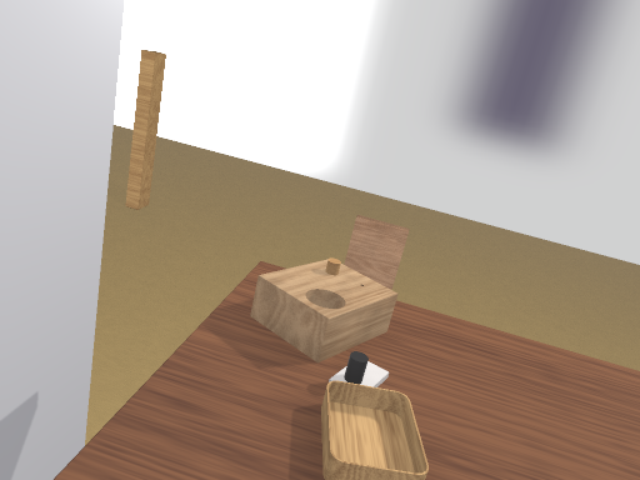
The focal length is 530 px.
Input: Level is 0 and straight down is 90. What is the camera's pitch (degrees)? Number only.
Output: 19
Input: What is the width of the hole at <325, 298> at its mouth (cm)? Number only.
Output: 5.3
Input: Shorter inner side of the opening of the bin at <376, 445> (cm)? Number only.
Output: 8.7
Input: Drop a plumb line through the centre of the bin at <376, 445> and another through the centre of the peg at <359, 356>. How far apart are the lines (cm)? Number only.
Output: 10.0
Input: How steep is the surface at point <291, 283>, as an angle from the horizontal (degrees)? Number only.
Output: 0
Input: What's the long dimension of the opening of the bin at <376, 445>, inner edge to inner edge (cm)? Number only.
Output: 11.7
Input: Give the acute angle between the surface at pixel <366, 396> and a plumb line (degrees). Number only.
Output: 0
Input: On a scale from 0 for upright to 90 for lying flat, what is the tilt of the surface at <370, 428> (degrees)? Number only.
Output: 90
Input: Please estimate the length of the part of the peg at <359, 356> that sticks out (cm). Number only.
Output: 3.1
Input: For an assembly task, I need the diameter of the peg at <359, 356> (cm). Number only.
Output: 2.2
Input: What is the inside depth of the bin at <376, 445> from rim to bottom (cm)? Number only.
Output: 2.7
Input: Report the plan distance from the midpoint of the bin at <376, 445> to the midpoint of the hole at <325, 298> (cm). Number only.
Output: 19.2
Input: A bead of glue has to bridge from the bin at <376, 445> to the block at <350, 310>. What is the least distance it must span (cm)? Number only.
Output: 7.4
